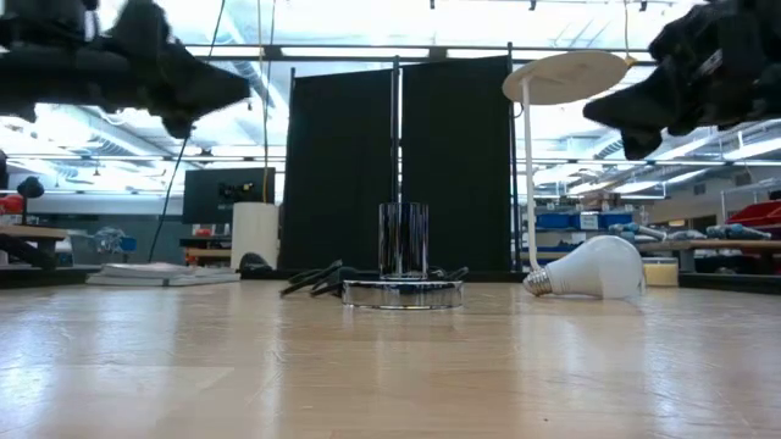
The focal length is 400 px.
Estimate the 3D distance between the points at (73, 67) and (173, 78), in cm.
9.0
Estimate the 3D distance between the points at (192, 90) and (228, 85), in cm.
3.8
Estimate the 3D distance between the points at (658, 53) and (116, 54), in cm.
55.4
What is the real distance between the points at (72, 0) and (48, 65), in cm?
7.5
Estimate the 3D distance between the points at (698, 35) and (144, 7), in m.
0.47
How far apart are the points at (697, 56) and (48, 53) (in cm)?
60.6
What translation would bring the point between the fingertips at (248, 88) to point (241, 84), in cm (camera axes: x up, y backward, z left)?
-0.2, 1.9, 0.1
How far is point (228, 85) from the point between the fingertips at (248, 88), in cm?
3.0
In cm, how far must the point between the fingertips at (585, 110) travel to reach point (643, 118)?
5.3
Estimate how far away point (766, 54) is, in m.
0.39
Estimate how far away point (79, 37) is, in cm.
41.2
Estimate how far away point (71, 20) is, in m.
0.39
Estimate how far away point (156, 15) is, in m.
0.34
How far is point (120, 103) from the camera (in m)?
0.40
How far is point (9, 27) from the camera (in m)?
0.38
